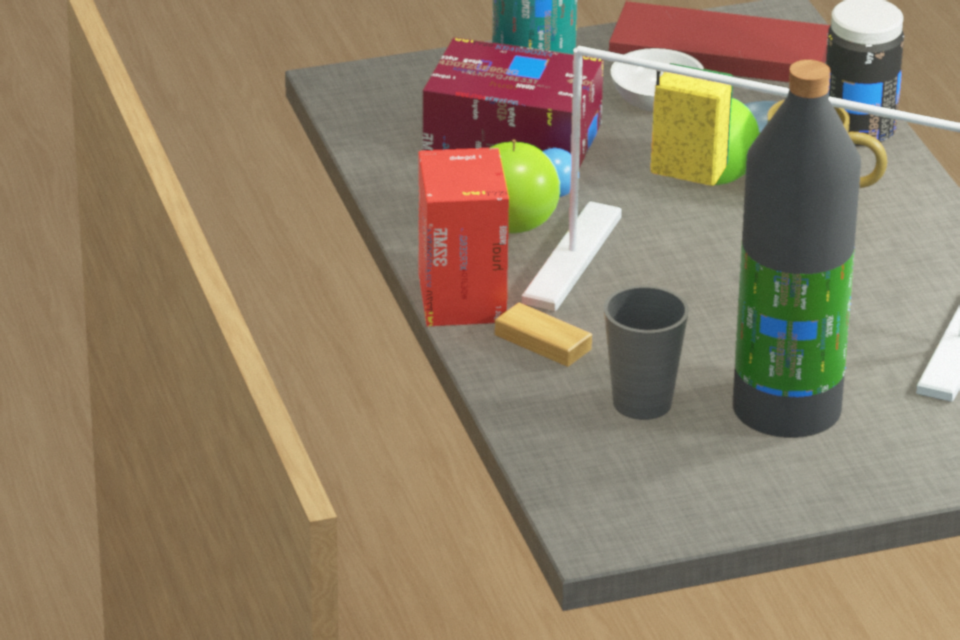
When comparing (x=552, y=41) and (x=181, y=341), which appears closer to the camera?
(x=181, y=341)

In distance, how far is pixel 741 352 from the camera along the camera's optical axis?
292.2cm

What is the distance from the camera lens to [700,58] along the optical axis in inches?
134.21

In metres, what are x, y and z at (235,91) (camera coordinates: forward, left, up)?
(4.660, 0.308, 0.288)

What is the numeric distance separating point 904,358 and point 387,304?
4.303ft

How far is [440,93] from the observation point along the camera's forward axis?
324.7cm

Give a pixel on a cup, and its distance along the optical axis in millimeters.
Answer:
(644, 348), 2905 millimeters

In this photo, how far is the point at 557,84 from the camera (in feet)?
10.70

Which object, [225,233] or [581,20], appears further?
[581,20]

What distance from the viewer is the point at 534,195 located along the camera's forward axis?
314.0 centimetres

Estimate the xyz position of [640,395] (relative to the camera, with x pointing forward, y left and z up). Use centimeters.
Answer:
(293.6, -12.7, -6.0)

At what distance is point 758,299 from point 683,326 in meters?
0.07

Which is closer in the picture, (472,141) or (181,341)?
(181,341)

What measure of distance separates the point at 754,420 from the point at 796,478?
7.2cm

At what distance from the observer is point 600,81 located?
10.834 ft

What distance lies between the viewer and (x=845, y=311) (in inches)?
113.95

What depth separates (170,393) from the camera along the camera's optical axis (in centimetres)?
312.7

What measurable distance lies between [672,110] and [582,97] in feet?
0.74

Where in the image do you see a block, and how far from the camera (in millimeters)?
(543,334), 3023 millimeters
